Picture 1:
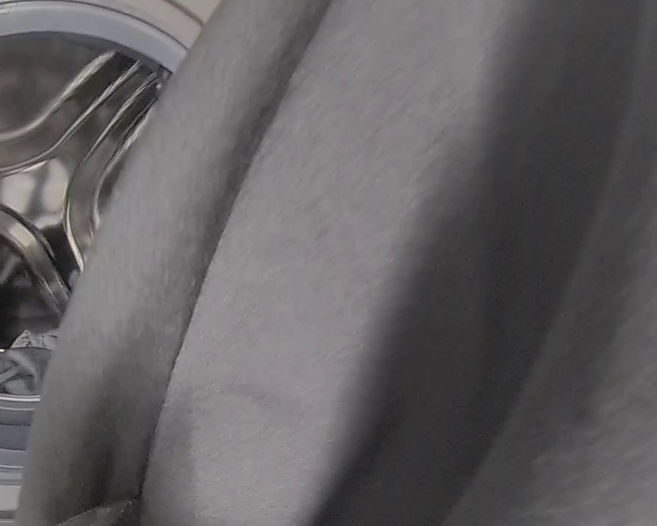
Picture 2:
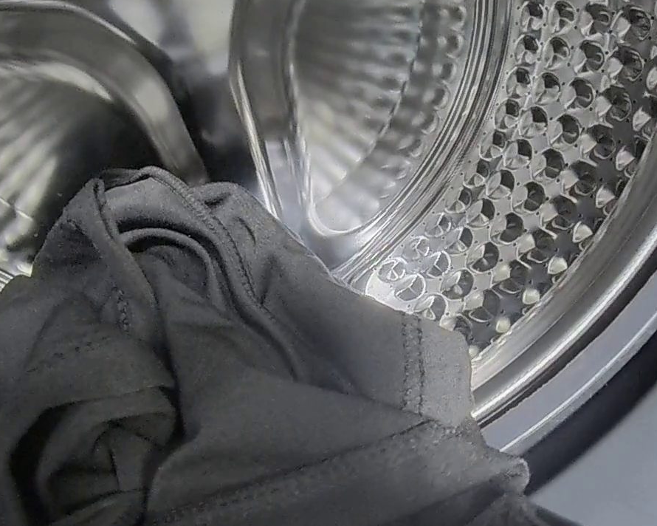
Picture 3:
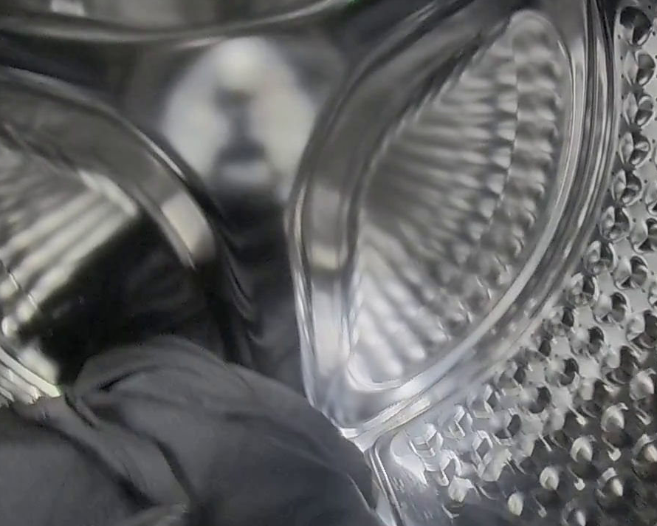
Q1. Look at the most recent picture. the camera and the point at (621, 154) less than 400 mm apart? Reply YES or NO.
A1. YES

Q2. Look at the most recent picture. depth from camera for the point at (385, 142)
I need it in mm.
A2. 203

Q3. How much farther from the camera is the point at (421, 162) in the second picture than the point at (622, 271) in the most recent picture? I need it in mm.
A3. 124

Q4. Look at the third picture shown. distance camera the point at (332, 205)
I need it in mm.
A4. 207

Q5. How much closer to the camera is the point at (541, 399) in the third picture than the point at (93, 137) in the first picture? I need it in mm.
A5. 195

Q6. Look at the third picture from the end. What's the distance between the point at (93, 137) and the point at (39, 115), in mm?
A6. 72

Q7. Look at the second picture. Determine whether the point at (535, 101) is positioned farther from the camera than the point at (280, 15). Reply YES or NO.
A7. YES

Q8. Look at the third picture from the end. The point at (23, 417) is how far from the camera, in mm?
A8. 248

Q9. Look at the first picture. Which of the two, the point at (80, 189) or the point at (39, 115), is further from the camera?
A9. point at (80, 189)

